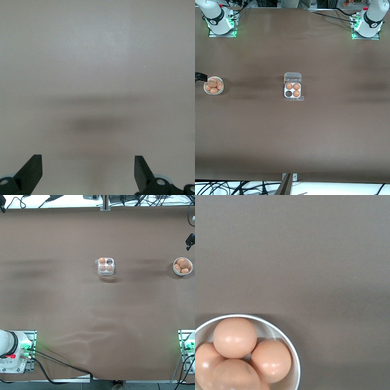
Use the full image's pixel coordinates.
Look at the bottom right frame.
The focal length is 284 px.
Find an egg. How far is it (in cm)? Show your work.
Location: (235, 337)
Endpoints: (213, 338), (256, 338)
Span in the image = 256 - 213 = 43 px
Physical span ~ 4.1 cm
Distance from the camera = focal length * physical span / span in the image = 284 * 4.1 / 43 = 27.1 cm
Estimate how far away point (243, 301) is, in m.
0.300
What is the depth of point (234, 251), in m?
0.284
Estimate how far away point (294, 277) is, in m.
0.289
